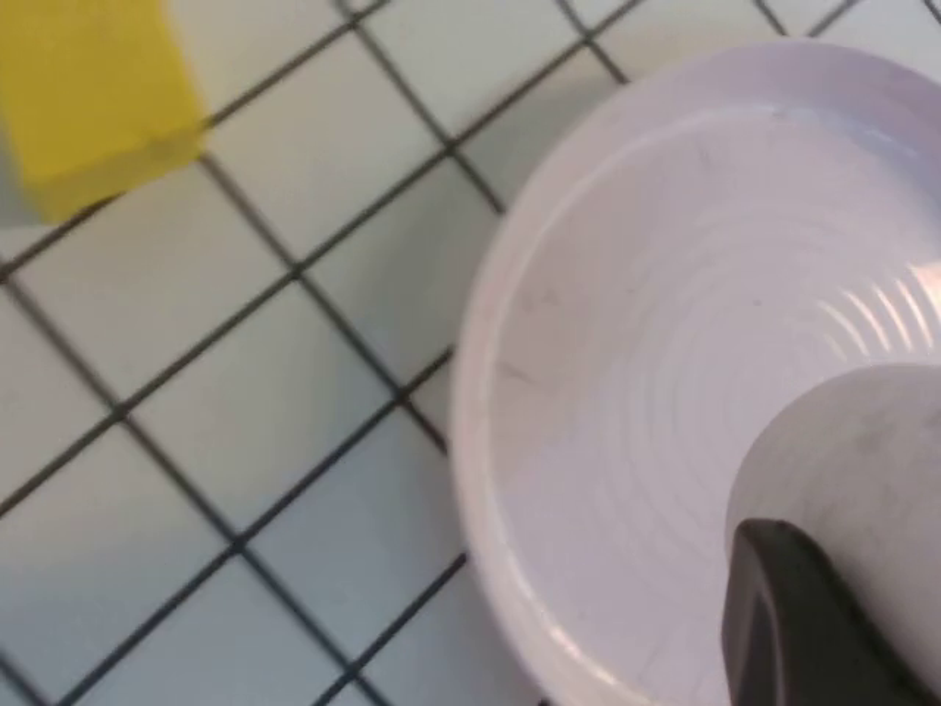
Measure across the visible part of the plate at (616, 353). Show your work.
Physical span: about 19.8 cm
Edge pixels: (507, 634), (868, 56)
Span in pixels = sqrt((868 - 507)^2 + (634 - 56)^2) = 681 px
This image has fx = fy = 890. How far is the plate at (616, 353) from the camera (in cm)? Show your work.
Distance from the camera = focal length * physical span / span in pixels = 890 * 19.8 / 681 = 25.9 cm
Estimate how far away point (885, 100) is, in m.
0.28
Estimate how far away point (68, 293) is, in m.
0.23
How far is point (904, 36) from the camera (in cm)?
31.5
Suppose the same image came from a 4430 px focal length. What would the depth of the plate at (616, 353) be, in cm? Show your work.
Distance from the camera = focal length * physical span / span in pixels = 4430 * 19.8 / 681 = 128.8 cm
